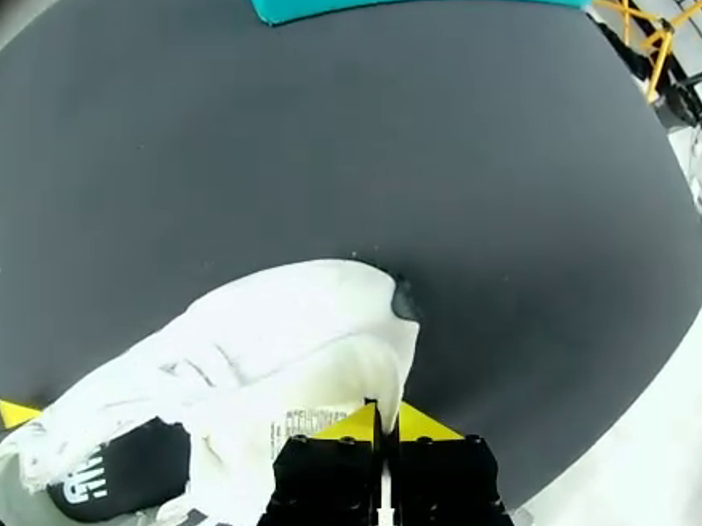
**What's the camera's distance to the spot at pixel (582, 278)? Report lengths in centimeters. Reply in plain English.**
From the lens, the spot at pixel (582, 278) is about 21.0 cm away.

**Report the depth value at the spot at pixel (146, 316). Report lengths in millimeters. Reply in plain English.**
Looking through the camera, the spot at pixel (146, 316) is about 178 mm away.

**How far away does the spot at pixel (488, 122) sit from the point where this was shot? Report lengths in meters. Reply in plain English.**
The distance between the lens and the spot at pixel (488, 122) is 0.218 m.

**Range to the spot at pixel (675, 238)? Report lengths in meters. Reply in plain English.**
The camera sees the spot at pixel (675, 238) at a depth of 0.232 m.

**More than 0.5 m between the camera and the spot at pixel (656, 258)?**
no

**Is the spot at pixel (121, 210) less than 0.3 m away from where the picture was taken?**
yes

